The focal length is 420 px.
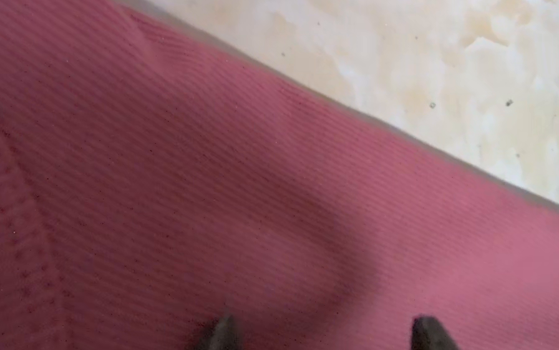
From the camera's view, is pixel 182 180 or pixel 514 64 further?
pixel 514 64

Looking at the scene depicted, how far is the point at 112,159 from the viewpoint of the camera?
96mm

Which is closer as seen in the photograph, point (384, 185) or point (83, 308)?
point (83, 308)

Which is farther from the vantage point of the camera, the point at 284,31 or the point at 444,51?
the point at 444,51

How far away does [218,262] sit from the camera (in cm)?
10.4

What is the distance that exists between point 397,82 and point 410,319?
6.8 cm

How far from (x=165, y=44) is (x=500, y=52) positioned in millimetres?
130

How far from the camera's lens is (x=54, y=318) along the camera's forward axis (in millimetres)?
90

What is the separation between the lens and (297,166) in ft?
0.37

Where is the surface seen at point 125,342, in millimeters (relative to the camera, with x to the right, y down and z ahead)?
(-30, 31, 95)

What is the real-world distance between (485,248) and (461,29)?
7.5 centimetres

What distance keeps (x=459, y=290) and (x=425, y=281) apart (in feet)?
0.05

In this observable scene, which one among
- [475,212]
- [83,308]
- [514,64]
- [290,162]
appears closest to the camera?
[83,308]

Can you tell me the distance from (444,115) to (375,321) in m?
0.07

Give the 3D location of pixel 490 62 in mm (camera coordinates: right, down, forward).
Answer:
(84, -41, 155)

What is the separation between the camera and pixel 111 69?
95 millimetres

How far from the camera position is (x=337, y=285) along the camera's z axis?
0.380 feet

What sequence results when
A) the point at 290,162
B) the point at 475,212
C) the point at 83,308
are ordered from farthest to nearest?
the point at 475,212 → the point at 290,162 → the point at 83,308

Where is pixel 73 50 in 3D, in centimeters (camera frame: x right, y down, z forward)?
(-4.4, -2.6, 9.2)

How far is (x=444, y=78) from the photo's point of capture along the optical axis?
0.14m

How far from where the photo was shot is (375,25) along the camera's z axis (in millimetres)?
133

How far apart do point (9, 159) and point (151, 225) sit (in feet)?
0.10

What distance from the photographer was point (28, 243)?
0.290ft
